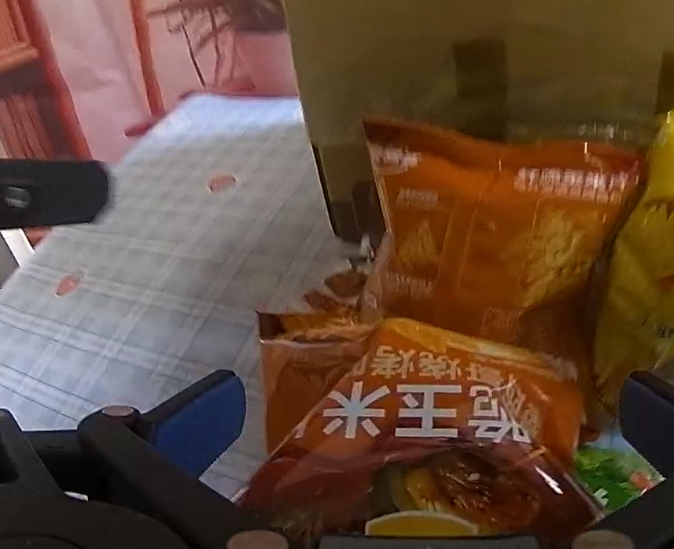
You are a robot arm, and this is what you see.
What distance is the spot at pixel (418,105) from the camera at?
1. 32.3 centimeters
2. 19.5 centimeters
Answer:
1
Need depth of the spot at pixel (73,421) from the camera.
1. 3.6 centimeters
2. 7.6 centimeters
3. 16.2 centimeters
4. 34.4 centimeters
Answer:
4
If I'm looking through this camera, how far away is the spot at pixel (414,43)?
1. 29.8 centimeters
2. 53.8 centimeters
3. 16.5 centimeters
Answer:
1
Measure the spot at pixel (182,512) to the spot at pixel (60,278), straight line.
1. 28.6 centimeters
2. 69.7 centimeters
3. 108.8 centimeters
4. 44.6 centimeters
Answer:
4
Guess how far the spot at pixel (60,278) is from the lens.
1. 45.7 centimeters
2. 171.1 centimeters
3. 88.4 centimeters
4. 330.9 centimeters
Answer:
1
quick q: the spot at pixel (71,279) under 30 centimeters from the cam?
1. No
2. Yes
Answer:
1
